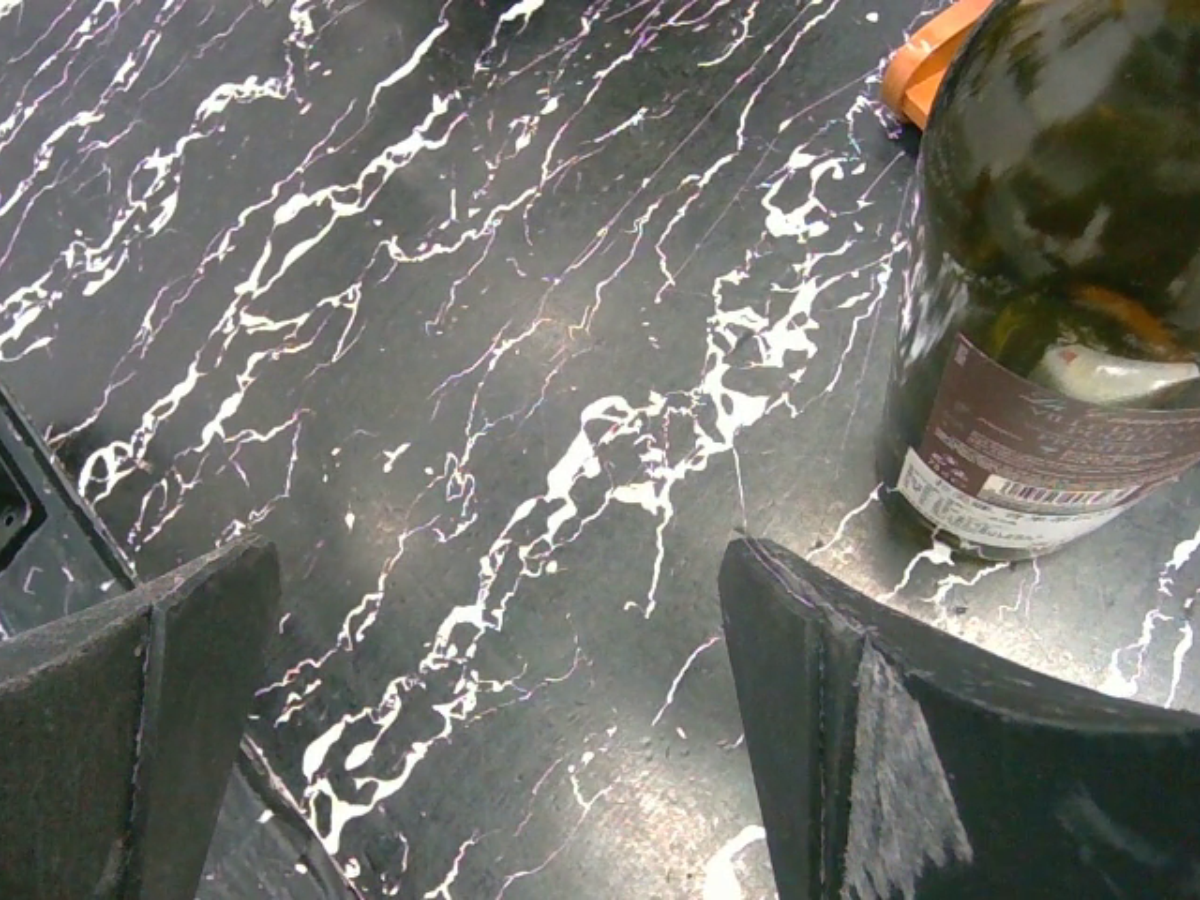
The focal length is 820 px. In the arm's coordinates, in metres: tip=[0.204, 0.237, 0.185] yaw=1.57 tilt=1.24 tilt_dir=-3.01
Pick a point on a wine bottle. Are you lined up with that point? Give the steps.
Wine bottle: pixel (1118, 304)
Where the gripper would land, going straight down: (678, 650)
Offset right in the picture ≈ 0.102 m
Offset up in the picture ≈ 0.026 m
Picture right, in the arm's axes = (cos(yaw), sin(yaw)) = (cos(1.57), sin(1.57)) = (0.001, 1.000)
Picture up, in the arm's axes = (-sin(yaw), cos(yaw)) = (-1.000, 0.001)
Move = offset right * picture right + offset up * picture up = 0.102 * (0.001, 1.000) + 0.026 * (-1.000, 0.001) = (-0.026, 0.102) m
Goal = tip + move = (0.204, 0.237) + (-0.026, 0.102) = (0.178, 0.339) m
Distance to move = sqrt((-0.026)^2 + 0.102^2) = 0.105 m
Lined up (within 0.02 m)? 0.105 >= 0.02, so no
